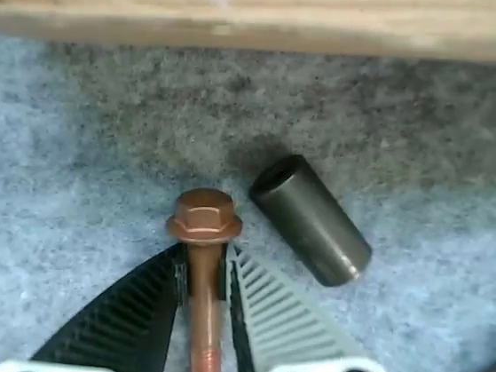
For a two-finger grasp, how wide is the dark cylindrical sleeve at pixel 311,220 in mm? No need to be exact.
16 mm
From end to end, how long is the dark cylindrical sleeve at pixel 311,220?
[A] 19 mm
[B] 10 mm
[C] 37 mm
[C]
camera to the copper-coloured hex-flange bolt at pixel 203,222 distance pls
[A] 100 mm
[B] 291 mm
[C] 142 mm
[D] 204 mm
[A]
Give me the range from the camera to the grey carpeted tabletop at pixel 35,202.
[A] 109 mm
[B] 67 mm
[A]
